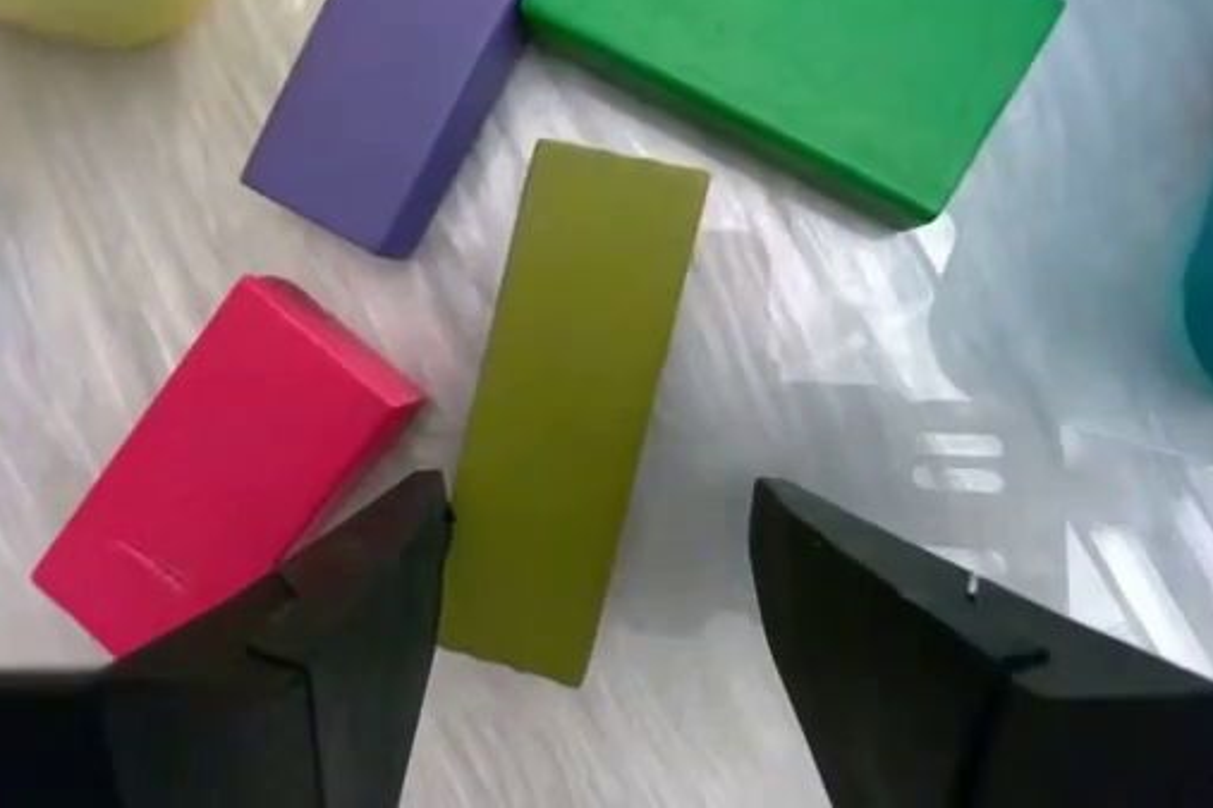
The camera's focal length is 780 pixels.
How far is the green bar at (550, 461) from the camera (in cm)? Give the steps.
Actual span ≈ 6.9 cm
Edge pixels: (503, 661), (623, 158)
Span in the image = √((623 - 503)² + (661 - 158)²) = 517 px
Depth = focal length × actual span / span in the image = 780 × 6.9 / 517 = 10.4 cm
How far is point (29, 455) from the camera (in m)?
0.133
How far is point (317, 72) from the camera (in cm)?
10.5
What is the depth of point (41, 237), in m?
0.129
